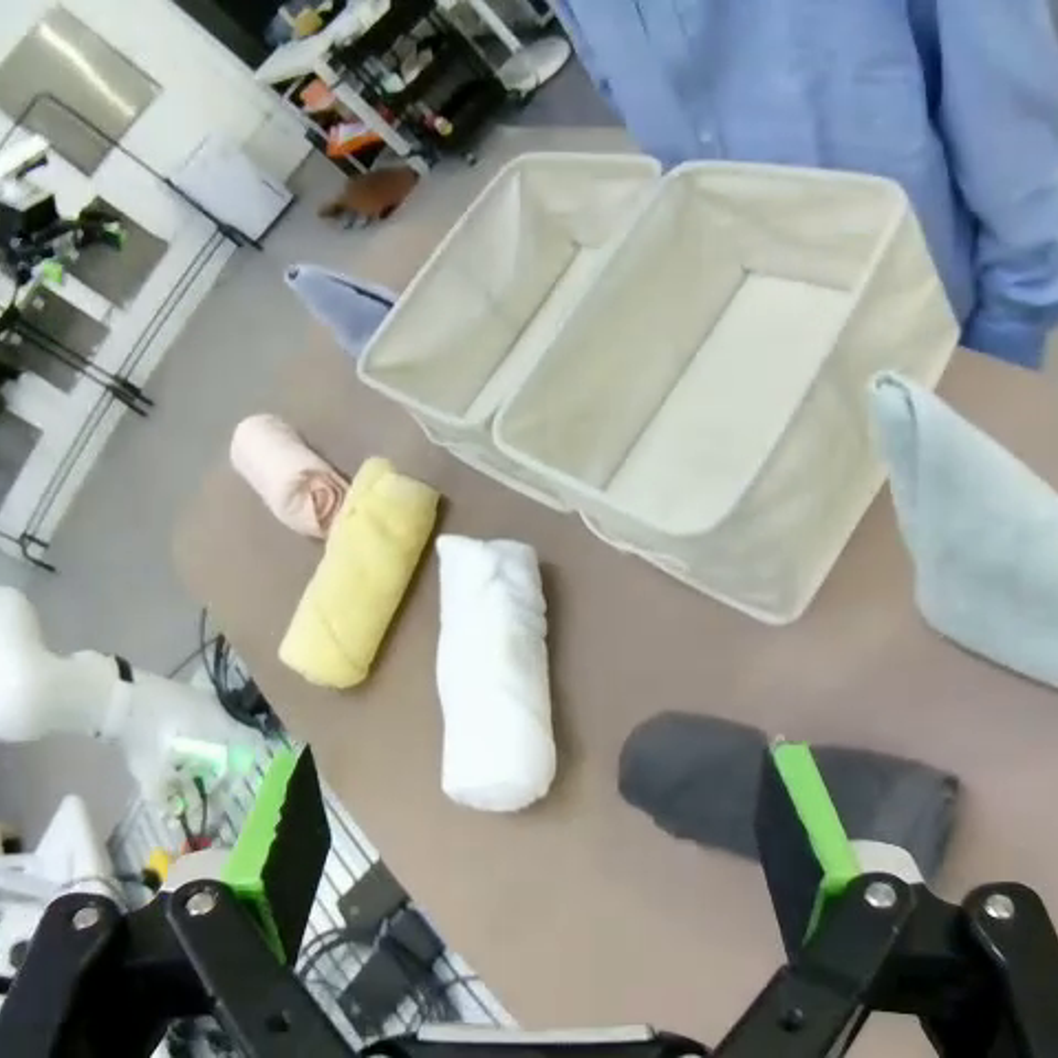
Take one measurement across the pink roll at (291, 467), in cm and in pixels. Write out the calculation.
Physical size ≈ 7.6 cm
Endpoints: (263, 498), (309, 450)
Apparent size = √((309 − 263)² + (498 − 450)²) = 66 px
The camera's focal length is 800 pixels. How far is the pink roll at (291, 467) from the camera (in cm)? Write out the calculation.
Distance = focal length × physical size ÷ apparent size = 800 × 7.6 ÷ 66 = 92.1 cm
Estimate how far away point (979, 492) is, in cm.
33.1
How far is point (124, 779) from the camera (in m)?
2.63
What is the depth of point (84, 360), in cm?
386.1
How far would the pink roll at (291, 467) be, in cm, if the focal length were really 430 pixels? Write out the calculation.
Distance = focal length × physical size ÷ apparent size = 430 × 7.6 ÷ 66 = 49.5 cm
